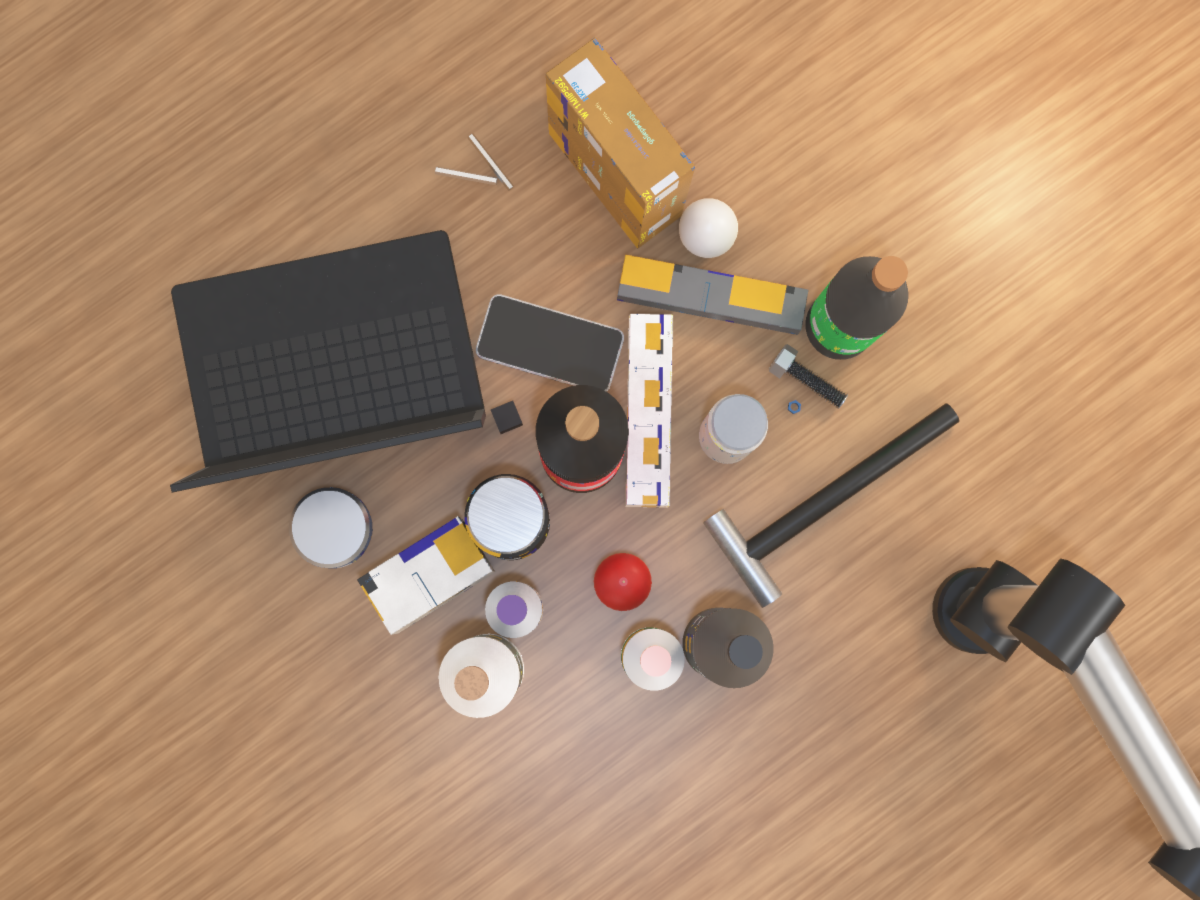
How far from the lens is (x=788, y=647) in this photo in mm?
1820

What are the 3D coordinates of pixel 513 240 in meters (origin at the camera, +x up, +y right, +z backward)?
(0.228, -0.094, -1.854)

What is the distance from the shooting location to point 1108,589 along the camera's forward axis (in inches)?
57.74

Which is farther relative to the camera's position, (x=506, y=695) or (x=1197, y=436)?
(x=1197, y=436)

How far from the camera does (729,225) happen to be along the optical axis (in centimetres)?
180.2

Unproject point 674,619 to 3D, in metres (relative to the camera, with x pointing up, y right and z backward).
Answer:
(-0.181, 0.079, -1.821)

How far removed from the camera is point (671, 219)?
1.83 m

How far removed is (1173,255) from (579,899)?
94.5 cm

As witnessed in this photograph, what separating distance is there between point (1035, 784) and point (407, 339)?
82.0 cm

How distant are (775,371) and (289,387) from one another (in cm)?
52.0

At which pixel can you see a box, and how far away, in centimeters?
(617,143), 164.5 centimeters

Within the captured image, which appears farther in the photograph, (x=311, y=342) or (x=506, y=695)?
(x=311, y=342)

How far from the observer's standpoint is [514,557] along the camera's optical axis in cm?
171.9

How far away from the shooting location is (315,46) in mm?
1870

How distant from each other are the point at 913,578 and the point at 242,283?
0.79m

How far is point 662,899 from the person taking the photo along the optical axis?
1.79m

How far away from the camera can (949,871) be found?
70.95 inches
